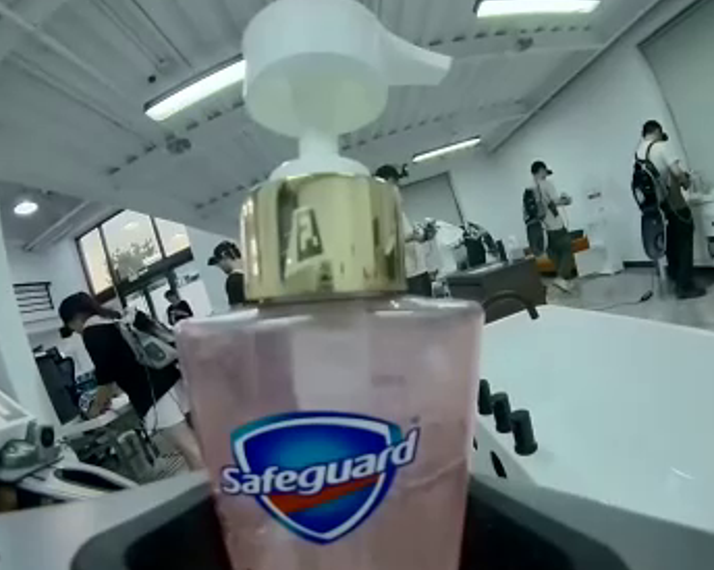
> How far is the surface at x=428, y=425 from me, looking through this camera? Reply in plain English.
Roughly 7.0cm from the viewpoint.
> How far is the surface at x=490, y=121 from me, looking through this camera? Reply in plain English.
Roughly 464.7cm from the viewpoint.
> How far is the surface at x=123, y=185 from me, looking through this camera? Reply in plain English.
Roughly 294.0cm from the viewpoint.
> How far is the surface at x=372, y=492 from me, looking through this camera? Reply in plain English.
Roughly 6.5cm from the viewpoint.
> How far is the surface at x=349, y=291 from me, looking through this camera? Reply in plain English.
Roughly 7.5cm from the viewpoint.
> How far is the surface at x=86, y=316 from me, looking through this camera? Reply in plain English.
Roughly 148.6cm from the viewpoint.
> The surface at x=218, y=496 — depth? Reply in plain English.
Around 7.0cm.
